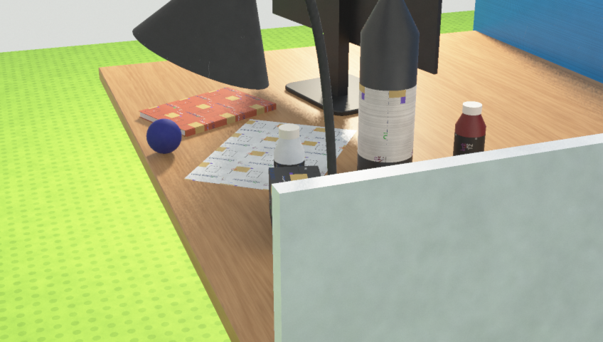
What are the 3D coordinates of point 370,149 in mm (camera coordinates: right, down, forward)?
(107, -33, 1265)

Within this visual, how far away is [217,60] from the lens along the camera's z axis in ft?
2.546

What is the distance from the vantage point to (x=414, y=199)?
0.700 meters

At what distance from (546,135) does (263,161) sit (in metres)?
0.520

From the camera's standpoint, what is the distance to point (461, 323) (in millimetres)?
772

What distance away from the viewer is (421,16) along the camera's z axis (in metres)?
1.421

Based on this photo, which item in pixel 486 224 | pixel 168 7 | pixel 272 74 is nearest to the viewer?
pixel 486 224

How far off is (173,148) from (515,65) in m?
0.908

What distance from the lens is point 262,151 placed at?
1414 millimetres

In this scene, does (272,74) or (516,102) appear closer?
(516,102)

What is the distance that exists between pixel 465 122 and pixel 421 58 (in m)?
0.209

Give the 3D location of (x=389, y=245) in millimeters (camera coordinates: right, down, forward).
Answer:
(76, 64, 708)

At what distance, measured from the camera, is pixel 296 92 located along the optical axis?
169.0 cm

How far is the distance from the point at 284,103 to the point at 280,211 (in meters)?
1.009

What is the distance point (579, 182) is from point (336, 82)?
0.930 m

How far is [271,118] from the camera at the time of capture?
157.0 centimetres

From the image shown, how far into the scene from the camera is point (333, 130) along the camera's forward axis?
2.916ft

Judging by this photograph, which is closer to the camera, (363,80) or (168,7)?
(168,7)

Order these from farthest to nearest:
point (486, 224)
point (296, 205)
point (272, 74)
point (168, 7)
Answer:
point (272, 74) > point (168, 7) > point (486, 224) > point (296, 205)

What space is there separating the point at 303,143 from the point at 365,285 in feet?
2.458

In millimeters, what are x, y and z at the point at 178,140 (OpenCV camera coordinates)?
(-208, -51, 1388)

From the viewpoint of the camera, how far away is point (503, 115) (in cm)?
158.1
